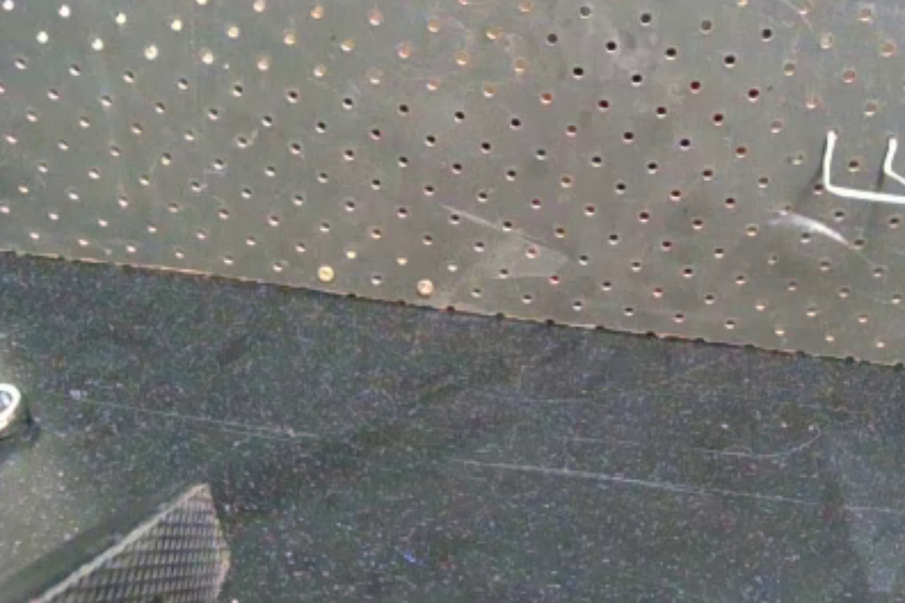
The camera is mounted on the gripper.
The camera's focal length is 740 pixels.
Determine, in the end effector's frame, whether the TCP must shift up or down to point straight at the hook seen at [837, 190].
Down
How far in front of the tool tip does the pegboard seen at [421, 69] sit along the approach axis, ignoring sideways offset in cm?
25.9cm
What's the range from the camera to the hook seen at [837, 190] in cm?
33.8cm
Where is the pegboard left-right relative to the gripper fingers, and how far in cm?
Left: 7.9cm
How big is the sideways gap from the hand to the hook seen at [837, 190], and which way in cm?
Right: 11.1cm
